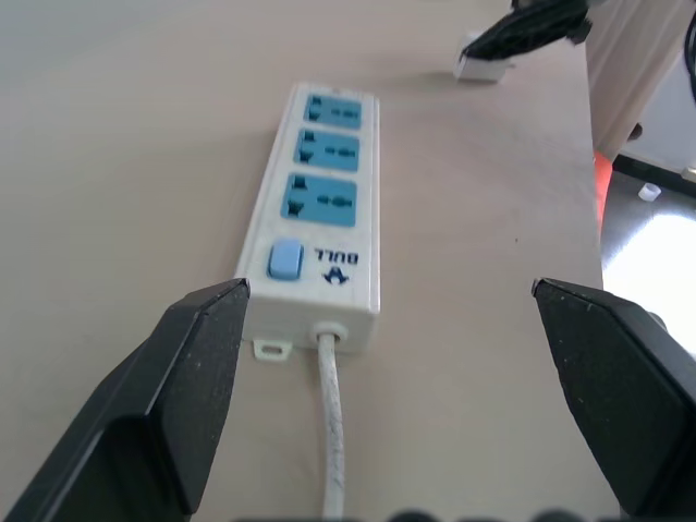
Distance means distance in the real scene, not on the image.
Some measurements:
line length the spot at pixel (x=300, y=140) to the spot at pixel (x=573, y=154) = 21.9 centimeters.
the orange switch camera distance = Not visible.
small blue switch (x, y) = (x=283, y=258)
